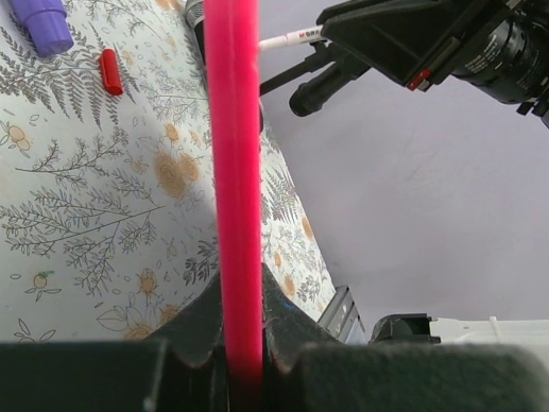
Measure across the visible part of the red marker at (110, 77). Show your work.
Actual size ≈ 4.1 cm
Endpoints: (105, 50), (114, 95)
Size in the image = √((114 − 105)² + (95 − 50)²) = 46 px
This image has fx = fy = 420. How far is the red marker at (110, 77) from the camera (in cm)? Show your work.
Depth = focal length × actual size ÷ size in the image = 420 × 4.1 ÷ 46 = 37.4 cm
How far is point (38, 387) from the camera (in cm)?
3.3
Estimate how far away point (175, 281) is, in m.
0.34
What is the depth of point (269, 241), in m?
0.55
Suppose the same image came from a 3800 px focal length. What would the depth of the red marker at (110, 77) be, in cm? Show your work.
Depth = focal length × actual size ÷ size in the image = 3800 × 4.1 ÷ 46 = 338.7 cm
